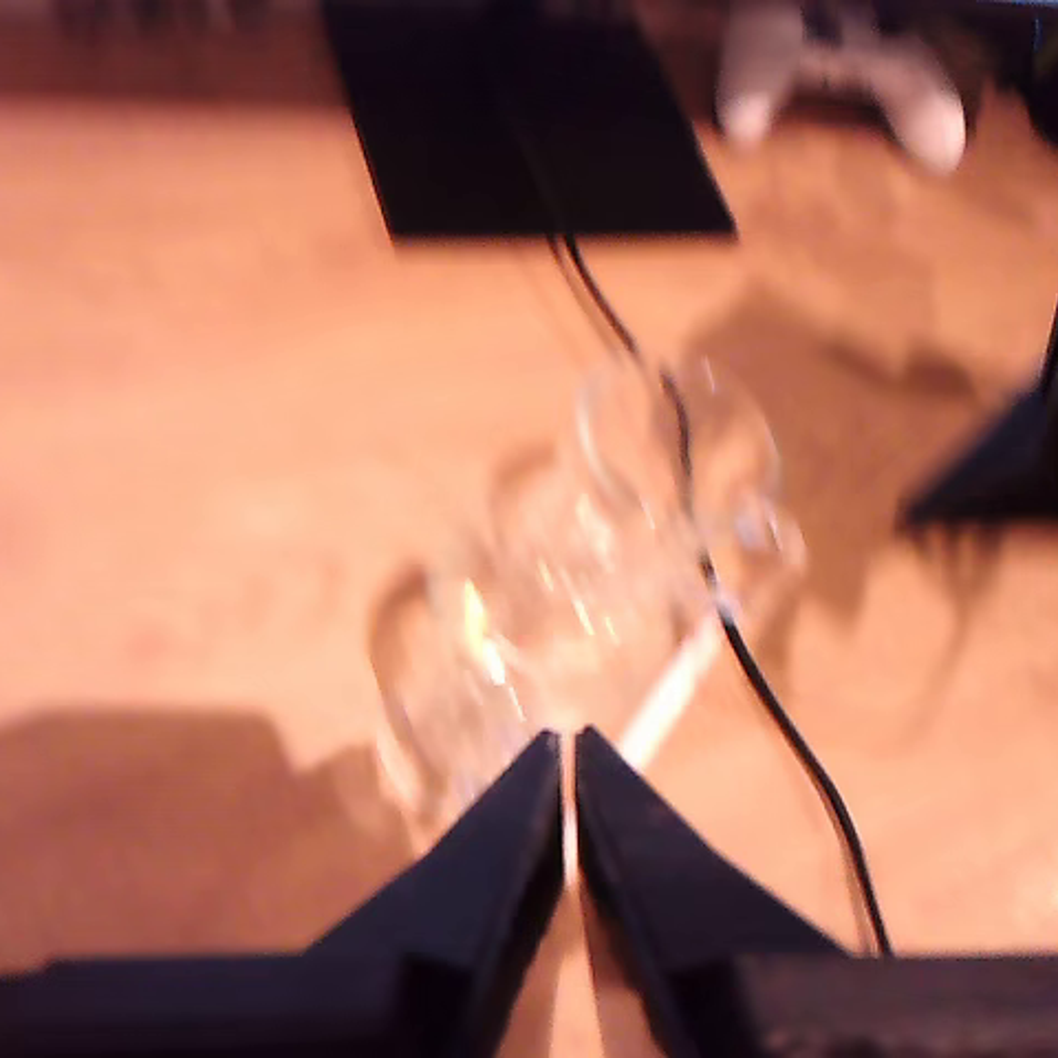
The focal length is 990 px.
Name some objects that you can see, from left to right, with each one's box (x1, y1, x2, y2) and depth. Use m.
- black flat panel: [324, 0, 732, 238], 0.503 m
- white game controller: [716, 0, 965, 174], 0.551 m

